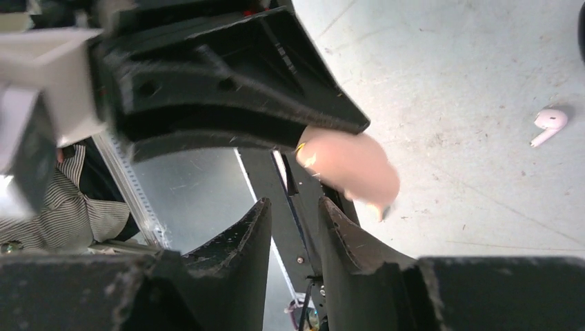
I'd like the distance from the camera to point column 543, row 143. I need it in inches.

9.1

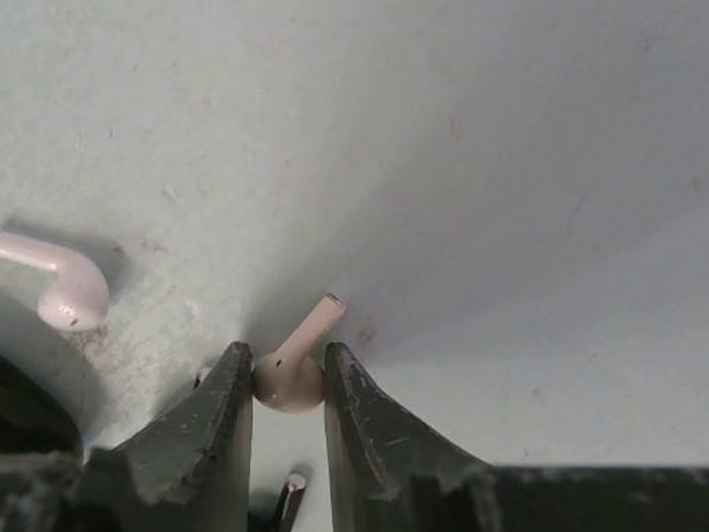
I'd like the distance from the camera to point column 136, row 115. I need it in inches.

5.0

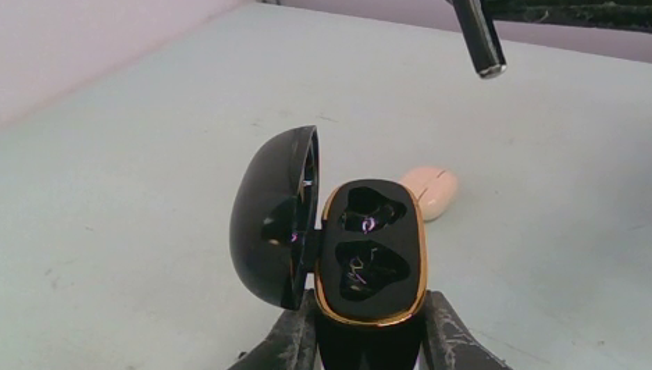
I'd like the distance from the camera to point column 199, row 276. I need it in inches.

17.5

